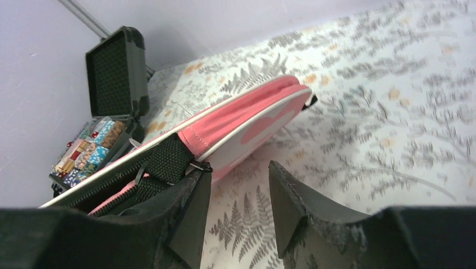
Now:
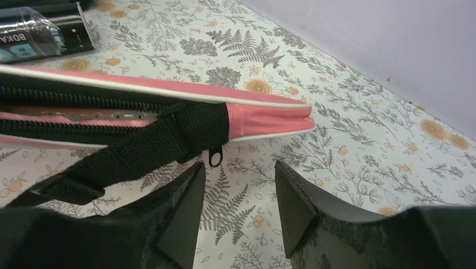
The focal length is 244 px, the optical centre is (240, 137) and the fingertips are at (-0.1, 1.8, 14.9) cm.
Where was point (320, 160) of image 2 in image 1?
[373, 120]
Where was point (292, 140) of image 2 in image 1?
[332, 121]
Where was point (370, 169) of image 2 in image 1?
[441, 89]
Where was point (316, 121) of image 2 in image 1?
[348, 87]
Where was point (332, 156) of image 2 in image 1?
[384, 108]
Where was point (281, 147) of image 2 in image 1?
[326, 135]
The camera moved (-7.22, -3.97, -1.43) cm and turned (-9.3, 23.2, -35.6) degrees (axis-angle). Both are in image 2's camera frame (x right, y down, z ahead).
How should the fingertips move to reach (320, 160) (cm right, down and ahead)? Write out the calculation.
In image 1: (373, 120)
Lens distortion: small
Corrected for the turn = (373, 120) rotated by (9.3, -23.2, 35.6) degrees = (267, 130)
Shift in x = 267 - 320 = -53 px
Pixels from centre = 267 - 240 = 27 px
Depth = (focal length * move right - pixels from centre * move ahead) / shift = (244 * (-7.22) - 27 * (-1.43)) / (-53) = (-1761.68 - (-38.61)) / (-53) = -1723.07 / (-53) = 32.5 cm
Right of the camera = (x - centre x) * depth / focal length = (320 - 240) * 32.5 / 244 = 10.7 cm
Down from the camera = (y - centre y) * depth / focal length = (160 - 137) * 32.5 / 244 = 3.1 cm
Offset = (right, down, depth) - fingertips = (10.7, 3.1, 32.5) - (-0.1, 1.8, 14.9) = (10.8, 1.3, 17.6) cm
Between the fingers? no
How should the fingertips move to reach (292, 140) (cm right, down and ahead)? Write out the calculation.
In image 1: (332, 121)
Lens distortion: small
Corrected for the turn = (332, 121) rotated by (9.3, -23.2, 35.6) degrees = (240, 110)
Shift in x = 240 - 292 = -52 px
Pixels from centre = 240 - 240 = 0 px
Depth = (focal length * move right - pixels from centre * move ahead) / shift = (244 * (-7.22) - 0 * (-1.43)) / (-52) = (-1761.68 - 0) / (-52) = -1761.68 / (-52) = 33.9 cm
Right of the camera = (x - centre x) * depth / focal length = (292 - 240) * 33.9 / 244 = 7.2 cm
Down from the camera = (y - centre y) * depth / focal length = (140 - 137) * 33.9 / 244 = 0.4 cm
Offset = (right, down, depth) - fingertips = (7.2, 0.4, 33.9) - (-0.1, 1.8, 14.9) = (7.3, -1.4, 19.0) cm
Between the fingers? no
